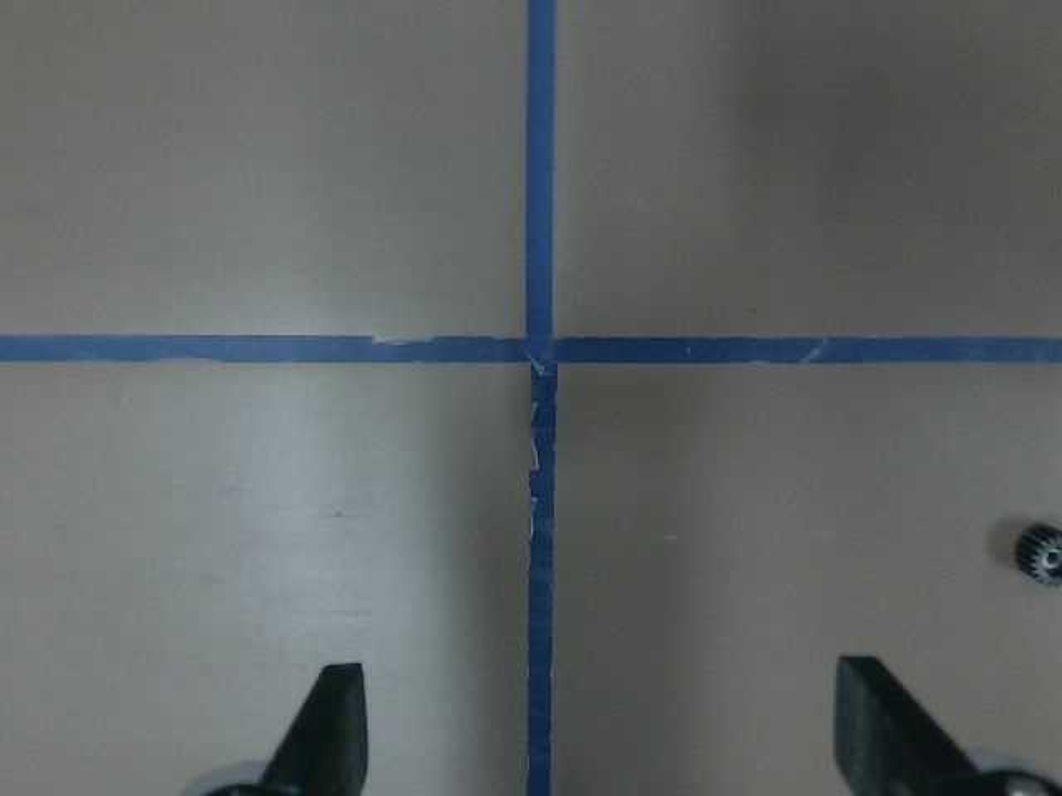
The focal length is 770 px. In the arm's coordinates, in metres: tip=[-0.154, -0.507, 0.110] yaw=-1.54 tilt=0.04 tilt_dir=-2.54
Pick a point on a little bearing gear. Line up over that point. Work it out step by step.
Little bearing gear: at (1031, 548)
Where the gripper would land: (562, 500)
Error right in the picture ≈ 0.180 m
Error up in the picture ≈ -0.025 m
Picture right, in the arm's axes = (cos(yaw), sin(yaw)) = (cos(-1.54), sin(-1.54)) = (0.031, -1.000)
Picture up, in the arm's axes = (-sin(yaw), cos(yaw)) = (1.000, 0.031)
Move = error right × picture right + error up × picture up = 0.180 × (0.031, -1.000) + (-0.025) × (1.000, 0.031) = (-0.019, -0.181) m
New position = tip + move = (-0.154, -0.507) + (-0.019, -0.181) = (-0.173, -0.688) m
Length of the move = √((-0.019)² + (-0.181)²) = 0.182 m
Lined up to begin with (within 0.02 m)? 0.182 ≥ 0.02, so no
